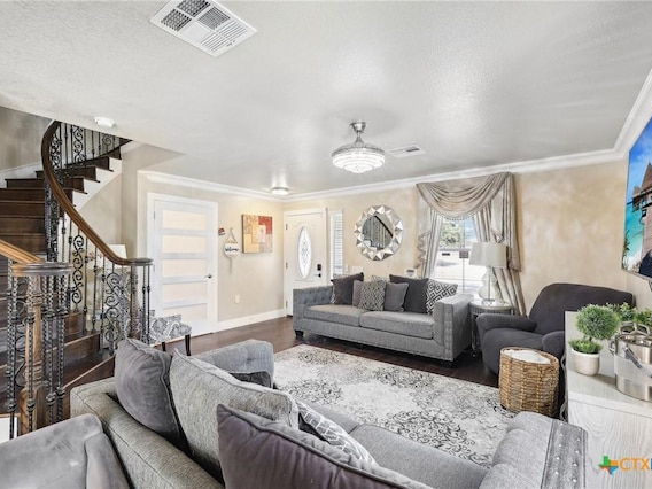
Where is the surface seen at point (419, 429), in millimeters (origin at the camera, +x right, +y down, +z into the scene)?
(685, 1355, 2389)

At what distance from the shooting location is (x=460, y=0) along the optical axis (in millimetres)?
1374

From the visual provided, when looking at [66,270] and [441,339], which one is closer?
[66,270]

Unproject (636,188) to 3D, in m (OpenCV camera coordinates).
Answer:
(2.43, -0.44, 2.54)

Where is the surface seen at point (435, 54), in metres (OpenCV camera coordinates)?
(0.59, -1.02, 1.75)

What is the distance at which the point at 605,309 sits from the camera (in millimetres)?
1822

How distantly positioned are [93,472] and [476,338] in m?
3.95

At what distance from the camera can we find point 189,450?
3.93 feet

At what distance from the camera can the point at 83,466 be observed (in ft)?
3.70

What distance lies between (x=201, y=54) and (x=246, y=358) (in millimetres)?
1815

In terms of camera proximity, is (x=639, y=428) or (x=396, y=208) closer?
(x=639, y=428)

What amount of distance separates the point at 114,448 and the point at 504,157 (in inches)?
166

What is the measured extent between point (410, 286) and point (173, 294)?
134 inches

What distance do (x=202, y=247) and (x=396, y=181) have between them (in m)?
3.20

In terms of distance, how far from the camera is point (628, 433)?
139 cm

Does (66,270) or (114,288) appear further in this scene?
(114,288)

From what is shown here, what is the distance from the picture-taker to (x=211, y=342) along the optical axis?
471 cm

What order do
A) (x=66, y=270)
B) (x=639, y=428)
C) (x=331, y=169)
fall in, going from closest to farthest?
1. (x=639, y=428)
2. (x=66, y=270)
3. (x=331, y=169)

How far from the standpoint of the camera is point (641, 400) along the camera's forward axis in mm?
1412

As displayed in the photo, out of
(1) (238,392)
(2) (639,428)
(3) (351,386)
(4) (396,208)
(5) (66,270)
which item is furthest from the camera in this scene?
(4) (396,208)

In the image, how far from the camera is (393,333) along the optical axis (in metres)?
3.99

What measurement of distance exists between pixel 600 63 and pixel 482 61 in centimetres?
68

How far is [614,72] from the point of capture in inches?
76.1
